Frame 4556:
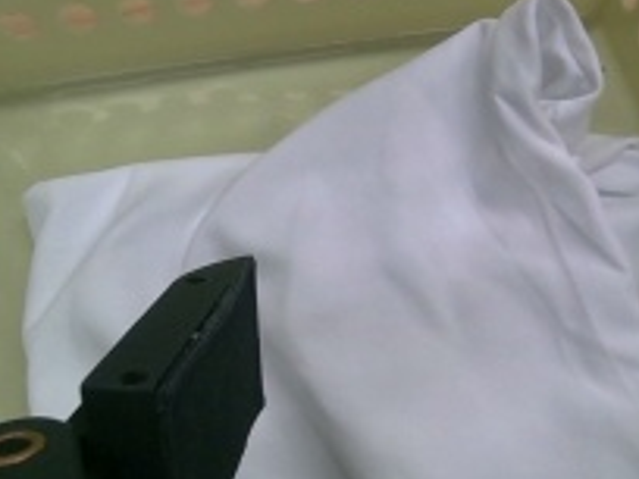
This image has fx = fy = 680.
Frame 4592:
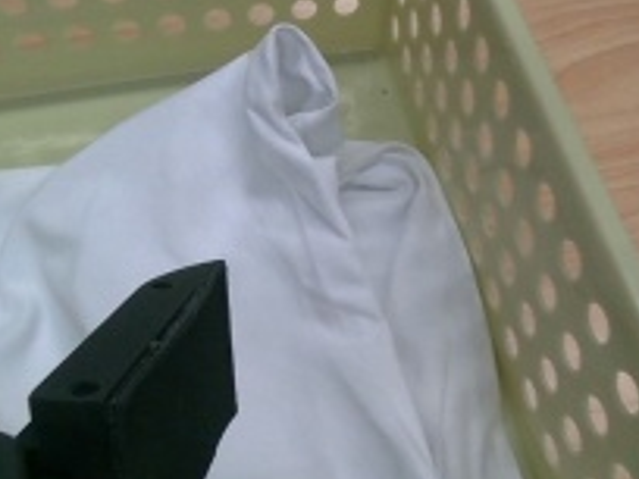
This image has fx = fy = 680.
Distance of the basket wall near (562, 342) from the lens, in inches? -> It's roughly 5.9 inches from the lens.
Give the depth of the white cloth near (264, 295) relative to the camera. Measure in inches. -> Depth: 7.3 inches.
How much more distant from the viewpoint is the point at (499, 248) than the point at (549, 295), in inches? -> The point at (499, 248) is farther by 0.9 inches.
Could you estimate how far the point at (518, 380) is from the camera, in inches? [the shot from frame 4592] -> It's about 7.0 inches away.
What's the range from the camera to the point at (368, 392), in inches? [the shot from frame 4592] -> 6.2 inches from the camera.
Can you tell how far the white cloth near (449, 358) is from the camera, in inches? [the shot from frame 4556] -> Looks like 5.4 inches.
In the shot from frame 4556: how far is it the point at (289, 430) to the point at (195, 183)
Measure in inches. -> That's roughly 2.6 inches.
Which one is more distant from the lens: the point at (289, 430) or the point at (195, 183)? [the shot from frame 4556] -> The point at (195, 183), by depth.
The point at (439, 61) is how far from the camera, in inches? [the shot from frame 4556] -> Maybe 6.1 inches.
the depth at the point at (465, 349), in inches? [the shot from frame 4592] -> Around 7.3 inches.
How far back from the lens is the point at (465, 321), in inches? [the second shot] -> Somewhere near 7.4 inches.
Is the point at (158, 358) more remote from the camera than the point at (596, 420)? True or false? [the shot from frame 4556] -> False
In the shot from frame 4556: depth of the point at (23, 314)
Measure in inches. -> 6.9 inches, roughly.
